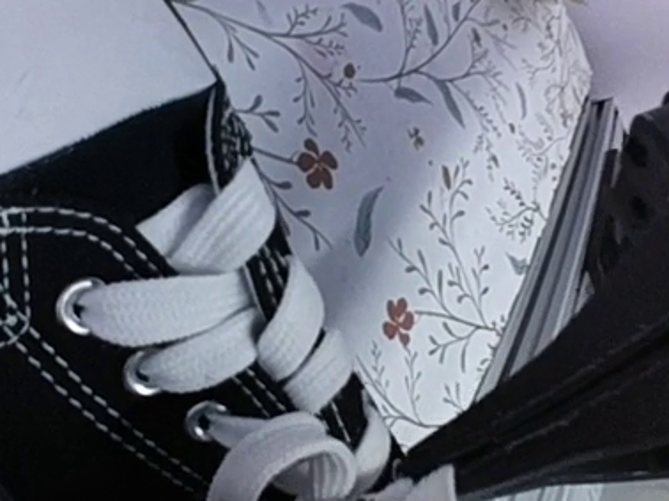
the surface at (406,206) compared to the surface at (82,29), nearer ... The surface at (82,29).
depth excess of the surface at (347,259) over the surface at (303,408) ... 91 millimeters.
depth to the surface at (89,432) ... 90 millimeters.
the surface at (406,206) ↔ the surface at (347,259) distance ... 46 millimeters.
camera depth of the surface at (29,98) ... 80 millimeters.
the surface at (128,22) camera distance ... 95 millimeters.
